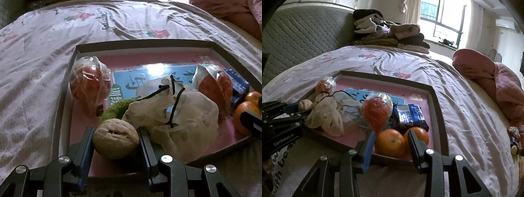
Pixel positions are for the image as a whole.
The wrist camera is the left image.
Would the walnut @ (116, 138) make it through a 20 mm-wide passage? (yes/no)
No.

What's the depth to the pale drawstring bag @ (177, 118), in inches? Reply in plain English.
The pale drawstring bag @ (177, 118) is at a depth of 4.0 in.

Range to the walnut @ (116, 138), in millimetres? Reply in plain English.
The walnut @ (116, 138) sits 97 mm from the camera.

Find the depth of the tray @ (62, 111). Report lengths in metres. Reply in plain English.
The camera is separated from the tray @ (62, 111) by 0.152 m.

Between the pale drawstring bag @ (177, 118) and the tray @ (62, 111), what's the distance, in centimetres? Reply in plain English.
The 3D distance between the pale drawstring bag @ (177, 118) and the tray @ (62, 111) comes to 11.6 cm.

